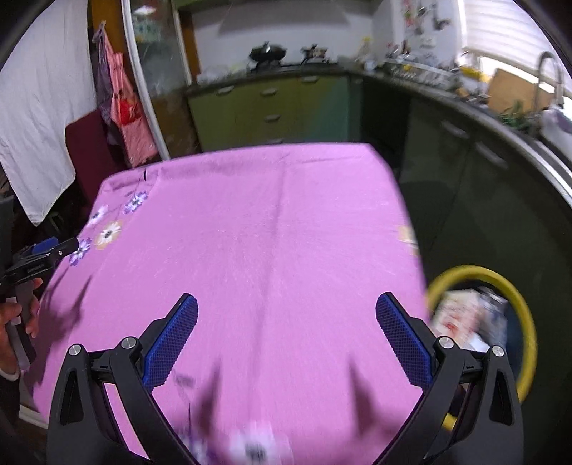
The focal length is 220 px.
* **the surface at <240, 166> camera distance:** 35.2cm
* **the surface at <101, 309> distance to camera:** 19.7cm
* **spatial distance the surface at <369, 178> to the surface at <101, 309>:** 40.8cm
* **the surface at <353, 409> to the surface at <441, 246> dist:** 81.2cm
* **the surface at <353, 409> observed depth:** 12.0cm
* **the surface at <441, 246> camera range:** 70.2cm
